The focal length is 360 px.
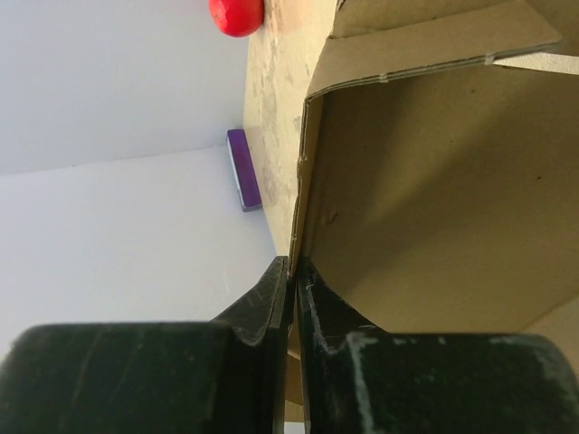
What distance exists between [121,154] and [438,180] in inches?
32.00

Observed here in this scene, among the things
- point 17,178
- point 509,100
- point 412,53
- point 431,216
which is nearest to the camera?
point 412,53

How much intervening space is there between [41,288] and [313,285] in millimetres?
788

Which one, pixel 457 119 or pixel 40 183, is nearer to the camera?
pixel 457 119

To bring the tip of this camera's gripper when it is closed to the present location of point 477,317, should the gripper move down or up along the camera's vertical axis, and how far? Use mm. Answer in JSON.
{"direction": "down", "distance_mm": 32}

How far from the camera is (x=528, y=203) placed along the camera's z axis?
0.156 metres

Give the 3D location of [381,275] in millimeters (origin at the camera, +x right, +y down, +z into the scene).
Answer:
(42, 26, 175)

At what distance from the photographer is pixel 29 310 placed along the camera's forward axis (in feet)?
2.225

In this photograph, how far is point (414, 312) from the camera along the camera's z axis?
0.184 meters

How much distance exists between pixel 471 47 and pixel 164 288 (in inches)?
29.52

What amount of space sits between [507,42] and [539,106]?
73 mm

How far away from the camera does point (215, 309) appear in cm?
74.5

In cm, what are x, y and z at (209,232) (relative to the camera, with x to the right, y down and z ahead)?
(-19.7, 2.3, 80.5)

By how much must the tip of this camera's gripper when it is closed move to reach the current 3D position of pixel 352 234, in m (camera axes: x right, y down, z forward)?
(0.027, -0.012, 0.015)

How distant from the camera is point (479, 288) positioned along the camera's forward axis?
0.177 m

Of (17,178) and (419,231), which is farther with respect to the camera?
(17,178)

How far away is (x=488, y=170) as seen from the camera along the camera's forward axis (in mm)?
155

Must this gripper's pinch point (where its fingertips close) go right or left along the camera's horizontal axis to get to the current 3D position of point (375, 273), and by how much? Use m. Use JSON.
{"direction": "right", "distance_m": 0.040}

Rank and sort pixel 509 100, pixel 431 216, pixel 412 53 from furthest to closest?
pixel 431 216 → pixel 509 100 → pixel 412 53

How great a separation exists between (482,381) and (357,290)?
0.481 ft

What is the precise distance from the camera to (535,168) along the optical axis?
0.494 feet

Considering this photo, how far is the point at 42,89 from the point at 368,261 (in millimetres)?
683

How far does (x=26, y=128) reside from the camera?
0.665 metres

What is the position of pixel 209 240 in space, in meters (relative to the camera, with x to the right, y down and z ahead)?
(-0.196, 0.039, 0.799)

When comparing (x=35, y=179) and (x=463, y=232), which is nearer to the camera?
(x=463, y=232)

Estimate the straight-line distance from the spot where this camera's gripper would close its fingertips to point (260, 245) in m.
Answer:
0.672

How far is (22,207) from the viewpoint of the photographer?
2.450 ft
